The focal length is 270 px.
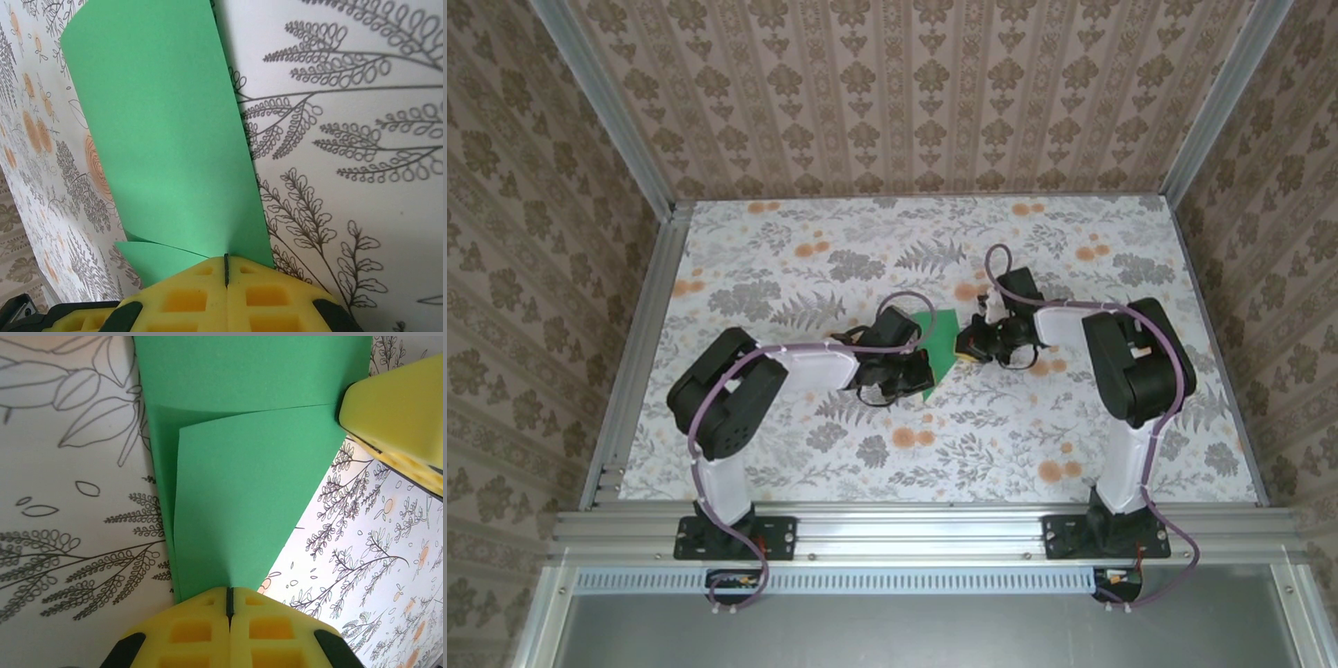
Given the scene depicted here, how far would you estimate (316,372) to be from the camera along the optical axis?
9.1 cm

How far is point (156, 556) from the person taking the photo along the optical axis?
75 mm

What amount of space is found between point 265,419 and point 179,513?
3.9 cm

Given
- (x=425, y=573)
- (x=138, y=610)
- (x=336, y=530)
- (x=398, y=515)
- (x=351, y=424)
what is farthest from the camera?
(x=425, y=573)

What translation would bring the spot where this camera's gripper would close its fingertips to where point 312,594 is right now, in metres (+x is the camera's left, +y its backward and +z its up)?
(-0.041, -0.035, -0.010)

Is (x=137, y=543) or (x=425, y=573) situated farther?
(x=425, y=573)

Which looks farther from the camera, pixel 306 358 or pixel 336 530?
pixel 336 530

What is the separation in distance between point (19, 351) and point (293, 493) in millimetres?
86

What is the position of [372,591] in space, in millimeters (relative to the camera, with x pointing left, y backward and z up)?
(-94, -170, -57)

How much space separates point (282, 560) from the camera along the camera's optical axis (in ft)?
0.355

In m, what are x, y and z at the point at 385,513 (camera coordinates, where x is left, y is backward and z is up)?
(-0.091, -0.151, -0.007)

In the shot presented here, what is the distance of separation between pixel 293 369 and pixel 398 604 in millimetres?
204

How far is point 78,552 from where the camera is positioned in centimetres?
6.3

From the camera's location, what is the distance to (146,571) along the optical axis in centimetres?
7.5

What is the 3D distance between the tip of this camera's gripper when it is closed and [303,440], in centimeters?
6.2

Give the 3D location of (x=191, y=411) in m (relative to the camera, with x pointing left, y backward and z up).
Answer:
(0.008, -0.070, 0.024)

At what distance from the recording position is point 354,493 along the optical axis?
0.414 ft

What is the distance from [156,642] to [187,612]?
1.4 centimetres

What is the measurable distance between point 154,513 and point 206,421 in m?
0.029

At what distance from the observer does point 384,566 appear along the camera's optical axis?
0.170 metres

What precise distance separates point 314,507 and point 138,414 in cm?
7.9

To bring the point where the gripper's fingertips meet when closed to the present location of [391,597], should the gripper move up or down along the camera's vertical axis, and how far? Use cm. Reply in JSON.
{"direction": "down", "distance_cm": 3.5}

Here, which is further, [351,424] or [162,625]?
[351,424]

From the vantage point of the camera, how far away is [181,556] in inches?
3.14

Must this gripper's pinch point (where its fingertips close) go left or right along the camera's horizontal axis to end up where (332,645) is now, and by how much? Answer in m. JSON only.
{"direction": "right", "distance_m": 0.022}

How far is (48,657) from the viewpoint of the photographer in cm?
6.5

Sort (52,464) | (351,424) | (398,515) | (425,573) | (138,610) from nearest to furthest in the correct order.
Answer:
(52,464), (138,610), (351,424), (398,515), (425,573)
